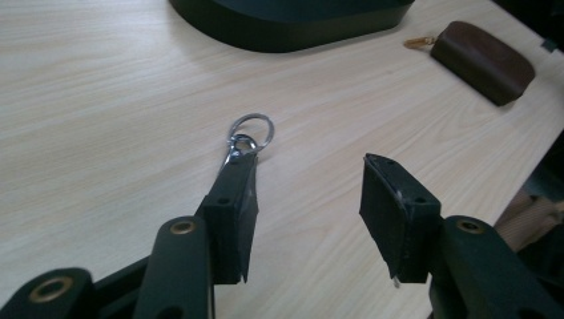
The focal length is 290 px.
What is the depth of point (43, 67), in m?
0.17
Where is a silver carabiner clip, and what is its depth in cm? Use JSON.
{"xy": [244, 145], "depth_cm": 18.1}
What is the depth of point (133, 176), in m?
0.15
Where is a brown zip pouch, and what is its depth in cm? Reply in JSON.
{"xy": [480, 59], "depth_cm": 29.9}
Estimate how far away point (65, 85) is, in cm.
16.7
